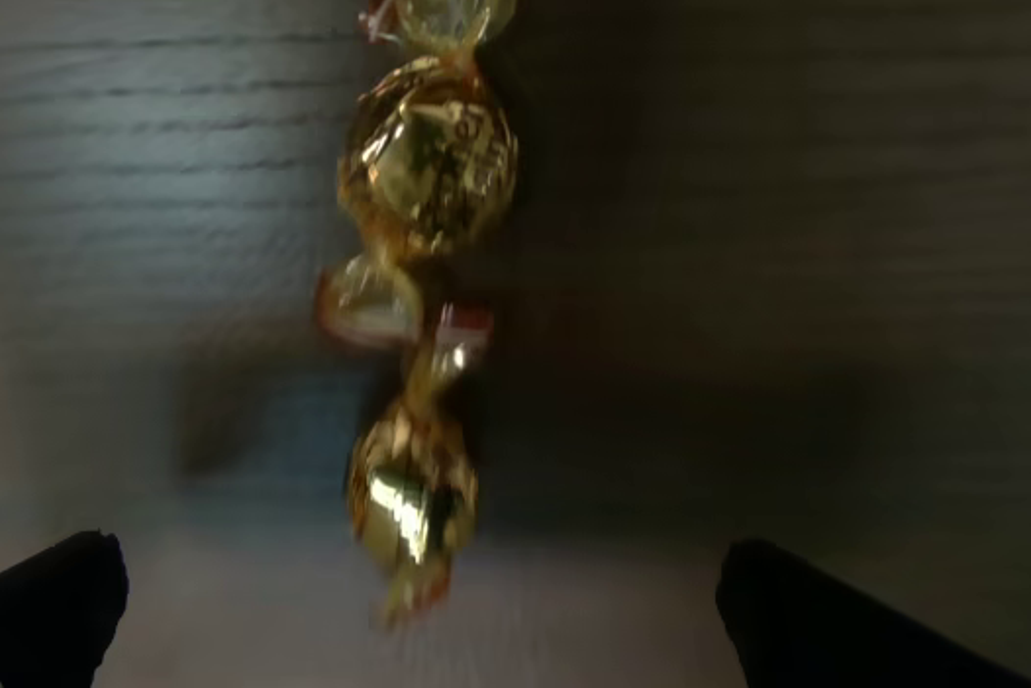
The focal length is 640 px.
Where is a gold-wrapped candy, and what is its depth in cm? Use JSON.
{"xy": [412, 473], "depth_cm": 9.5}
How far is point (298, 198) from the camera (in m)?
0.094
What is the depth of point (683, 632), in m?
0.121
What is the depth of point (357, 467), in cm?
9.9
